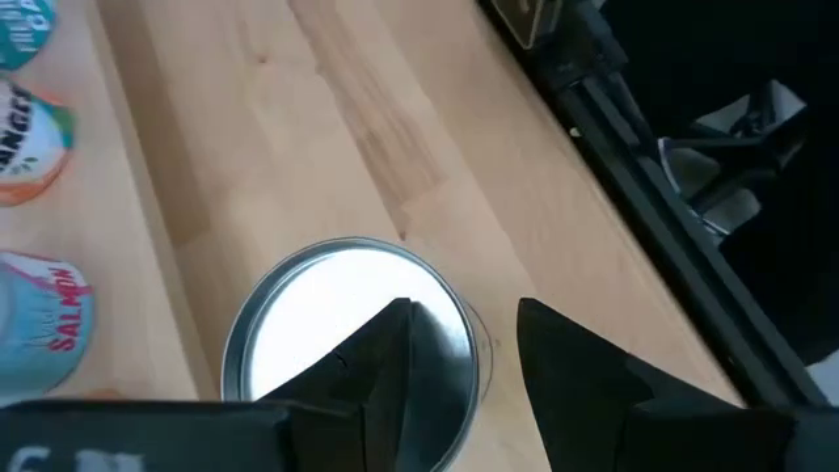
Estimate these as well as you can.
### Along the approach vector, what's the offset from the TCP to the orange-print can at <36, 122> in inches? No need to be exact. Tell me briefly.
Around 4in forward.

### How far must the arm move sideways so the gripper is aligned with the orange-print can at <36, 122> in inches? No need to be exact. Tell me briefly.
Around 8in to the left.

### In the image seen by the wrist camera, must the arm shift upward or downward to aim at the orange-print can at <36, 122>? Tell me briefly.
I'd say up.

